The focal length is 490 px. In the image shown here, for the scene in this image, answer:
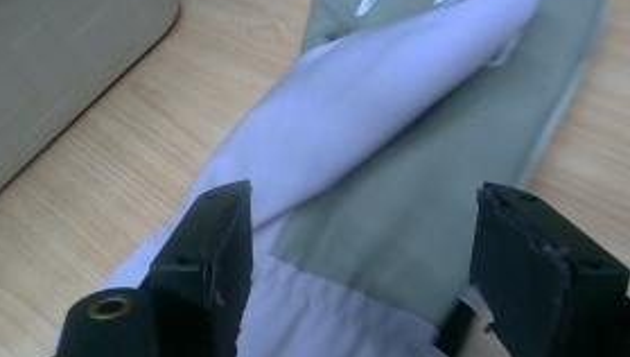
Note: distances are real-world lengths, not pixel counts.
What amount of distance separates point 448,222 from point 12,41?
0.173m

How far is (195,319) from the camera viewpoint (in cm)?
7.2

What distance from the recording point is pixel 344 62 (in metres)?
0.168

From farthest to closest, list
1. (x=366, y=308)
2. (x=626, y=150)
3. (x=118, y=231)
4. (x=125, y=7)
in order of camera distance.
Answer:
(x=125, y=7) > (x=118, y=231) > (x=626, y=150) > (x=366, y=308)

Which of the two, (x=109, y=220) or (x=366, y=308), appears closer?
(x=366, y=308)

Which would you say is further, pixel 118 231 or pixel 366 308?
pixel 118 231

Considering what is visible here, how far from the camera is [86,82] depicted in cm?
22.4

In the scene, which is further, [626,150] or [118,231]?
[118,231]

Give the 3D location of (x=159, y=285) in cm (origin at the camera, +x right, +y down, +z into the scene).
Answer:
(-2.3, 1.6, 7.1)

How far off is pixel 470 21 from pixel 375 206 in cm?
6.4

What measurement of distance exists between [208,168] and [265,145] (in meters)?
0.023

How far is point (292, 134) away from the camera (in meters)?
0.163

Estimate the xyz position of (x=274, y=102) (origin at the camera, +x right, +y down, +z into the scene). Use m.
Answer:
(-0.014, -0.026, 0.174)

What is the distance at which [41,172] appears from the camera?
0.724ft

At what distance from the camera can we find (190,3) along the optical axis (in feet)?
0.851

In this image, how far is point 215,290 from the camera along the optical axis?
0.247 feet

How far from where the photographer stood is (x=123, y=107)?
232 mm

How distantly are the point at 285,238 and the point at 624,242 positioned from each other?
0.112 meters

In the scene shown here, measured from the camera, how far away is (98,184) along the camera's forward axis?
0.697 ft

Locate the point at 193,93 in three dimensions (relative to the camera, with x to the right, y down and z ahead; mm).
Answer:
(-56, -39, 228)

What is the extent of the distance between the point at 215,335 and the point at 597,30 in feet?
0.605

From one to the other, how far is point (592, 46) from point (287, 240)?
152mm

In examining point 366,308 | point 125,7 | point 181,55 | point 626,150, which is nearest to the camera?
point 366,308
